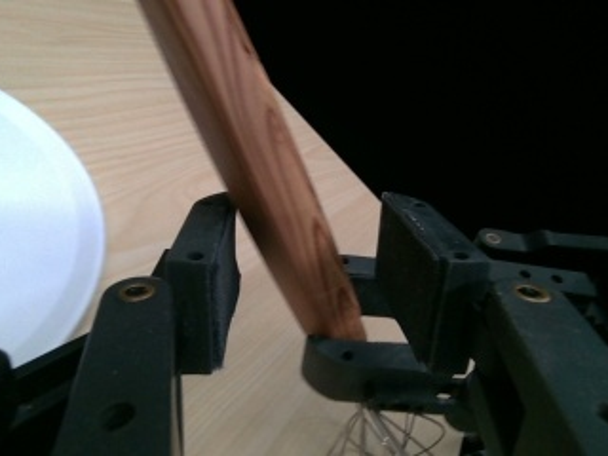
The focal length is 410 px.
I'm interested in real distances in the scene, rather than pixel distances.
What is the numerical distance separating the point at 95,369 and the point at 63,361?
0.02m

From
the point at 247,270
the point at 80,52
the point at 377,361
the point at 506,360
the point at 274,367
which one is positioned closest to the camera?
the point at 506,360

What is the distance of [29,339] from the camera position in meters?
0.16

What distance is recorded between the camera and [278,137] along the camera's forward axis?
9.8 cm

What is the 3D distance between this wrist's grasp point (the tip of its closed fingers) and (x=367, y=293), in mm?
45

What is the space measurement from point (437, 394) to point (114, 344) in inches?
3.62

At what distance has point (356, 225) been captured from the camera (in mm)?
401

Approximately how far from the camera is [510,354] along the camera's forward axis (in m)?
0.06

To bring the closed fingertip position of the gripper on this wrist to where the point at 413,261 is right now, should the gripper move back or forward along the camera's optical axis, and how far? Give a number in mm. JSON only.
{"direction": "back", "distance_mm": 22}

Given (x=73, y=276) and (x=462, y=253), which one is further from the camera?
(x=73, y=276)

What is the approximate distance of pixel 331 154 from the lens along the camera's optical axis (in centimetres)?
46.1

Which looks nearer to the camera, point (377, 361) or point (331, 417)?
point (377, 361)

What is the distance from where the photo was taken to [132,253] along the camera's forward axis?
228 millimetres

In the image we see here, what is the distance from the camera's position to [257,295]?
268 mm

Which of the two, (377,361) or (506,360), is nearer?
(506,360)

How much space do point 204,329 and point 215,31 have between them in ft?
0.20

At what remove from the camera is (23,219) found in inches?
7.49

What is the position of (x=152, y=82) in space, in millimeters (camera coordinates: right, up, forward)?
(-128, 123, 342)

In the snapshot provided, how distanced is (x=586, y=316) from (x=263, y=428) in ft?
0.51

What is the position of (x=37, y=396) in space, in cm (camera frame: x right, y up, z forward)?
(-4.3, -2.7, 6.4)

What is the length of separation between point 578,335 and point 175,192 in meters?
0.26

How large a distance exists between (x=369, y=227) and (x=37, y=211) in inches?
11.56

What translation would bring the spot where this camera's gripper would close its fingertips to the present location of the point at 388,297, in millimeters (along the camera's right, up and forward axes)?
(20, -17, 5)

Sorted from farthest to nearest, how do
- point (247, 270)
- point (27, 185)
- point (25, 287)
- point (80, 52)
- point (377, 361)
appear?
1. point (80, 52)
2. point (247, 270)
3. point (27, 185)
4. point (25, 287)
5. point (377, 361)

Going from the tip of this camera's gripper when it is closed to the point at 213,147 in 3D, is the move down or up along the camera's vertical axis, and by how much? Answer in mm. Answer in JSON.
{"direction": "up", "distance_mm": 21}

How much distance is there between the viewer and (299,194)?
10.3cm

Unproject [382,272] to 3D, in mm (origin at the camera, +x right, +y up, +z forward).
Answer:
(21, -12, 112)
